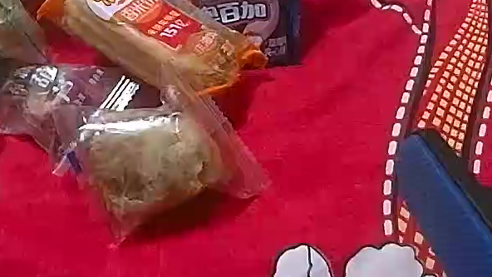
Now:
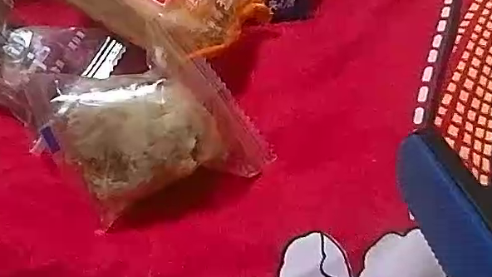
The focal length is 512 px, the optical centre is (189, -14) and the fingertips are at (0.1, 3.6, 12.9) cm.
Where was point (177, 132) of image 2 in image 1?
[187, 158]
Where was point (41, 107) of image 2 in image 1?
[67, 134]
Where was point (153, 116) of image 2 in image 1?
[167, 144]
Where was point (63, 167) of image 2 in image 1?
[85, 187]
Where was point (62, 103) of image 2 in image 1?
[86, 131]
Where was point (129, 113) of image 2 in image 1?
[146, 141]
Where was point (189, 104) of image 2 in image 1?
[198, 134]
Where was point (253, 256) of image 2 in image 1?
[250, 266]
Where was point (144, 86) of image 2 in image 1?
[160, 118]
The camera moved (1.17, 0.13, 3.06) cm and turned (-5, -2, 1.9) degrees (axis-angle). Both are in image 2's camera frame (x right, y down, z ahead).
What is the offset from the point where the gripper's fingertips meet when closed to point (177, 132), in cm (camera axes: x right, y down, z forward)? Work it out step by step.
In image 1: (187, 158)
Lens distortion: small
Without the rotation = (187, 158) rotated by (5, 2, -1.9) degrees = (210, 109)
Disparity in x = 210 − 177 = 33 px
Pixels from centre = 210 − 189 = 21 px
Depth = (focal length × move right − pixels from centre × move ahead) / disparity = (512 × 1.17 − 21 × 3.06) / 33 = (599.04 − 64.26) / 33 = 534.78 / 33 = 16.2 cm
Right of the camera ≈ -0.4 cm
Down from the camera ≈ 4.8 cm
Offset = (right, down, depth) − fingertips = (-0.4, 4.8, 16.2) − (0.1, 3.6, 12.9) = (-0.5, 1.2, 3.3) cm
Between the fingers? no
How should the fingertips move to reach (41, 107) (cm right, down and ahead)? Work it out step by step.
In image 1: (67, 134)
Lens distortion: small
Without the rotation = (67, 134) rotated by (5, 2, -1.9) degrees = (92, 89)
Disparity in x = 92 − 41 = 51 px
Pixels from centre = 92 − 189 = -97 px
Depth = (focal length × move right − pixels from centre × move ahead) / disparity = (512 × 1.17 − (-97) × 3.06) / 51 = (599.04 − (-296.82)) / 51 = 895.86 / 51 = 17.6 cm
Right of the camera ≈ -5.4 cm
Down from the camera ≈ 4.4 cm
Offset = (right, down, depth) − fingertips = (-5.4, 4.4, 17.6) − (0.1, 3.6, 12.9) = (-5.5, 0.8, 4.7) cm
Between the fingers? no
